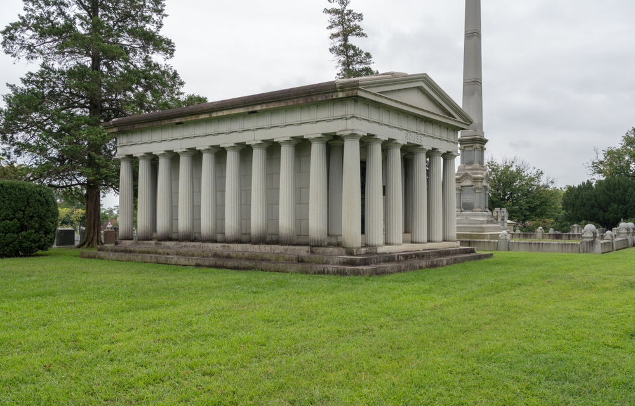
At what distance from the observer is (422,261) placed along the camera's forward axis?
15375 mm

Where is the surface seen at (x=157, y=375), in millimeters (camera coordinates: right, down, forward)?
(-1739, 1884, 5387)

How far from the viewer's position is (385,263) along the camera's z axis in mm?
14828

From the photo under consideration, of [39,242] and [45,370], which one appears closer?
[45,370]

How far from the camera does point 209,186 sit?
61.5 ft

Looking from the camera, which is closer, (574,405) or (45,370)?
(574,405)

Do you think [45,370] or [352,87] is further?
[352,87]

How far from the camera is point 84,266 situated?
54.1ft

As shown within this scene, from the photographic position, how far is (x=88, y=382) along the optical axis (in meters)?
5.23

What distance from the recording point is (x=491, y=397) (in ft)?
16.0

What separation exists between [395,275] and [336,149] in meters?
5.59

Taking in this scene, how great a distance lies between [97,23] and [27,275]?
1609cm

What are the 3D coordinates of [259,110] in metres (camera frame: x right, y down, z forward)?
(-1.99, -3.17, 16.98)

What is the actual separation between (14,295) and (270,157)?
9928 mm

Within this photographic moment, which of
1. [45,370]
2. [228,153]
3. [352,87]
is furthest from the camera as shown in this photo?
[228,153]

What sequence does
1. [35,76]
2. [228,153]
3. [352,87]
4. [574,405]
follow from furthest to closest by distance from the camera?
[35,76] > [228,153] > [352,87] > [574,405]

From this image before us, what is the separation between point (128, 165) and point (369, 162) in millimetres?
11416

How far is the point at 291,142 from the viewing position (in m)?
16.5

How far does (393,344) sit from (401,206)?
10.4m

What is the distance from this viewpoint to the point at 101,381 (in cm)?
524

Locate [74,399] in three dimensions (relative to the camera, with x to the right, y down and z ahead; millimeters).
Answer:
(-2368, 1916, 4824)

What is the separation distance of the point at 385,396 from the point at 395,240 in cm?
1200

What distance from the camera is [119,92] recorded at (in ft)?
86.0
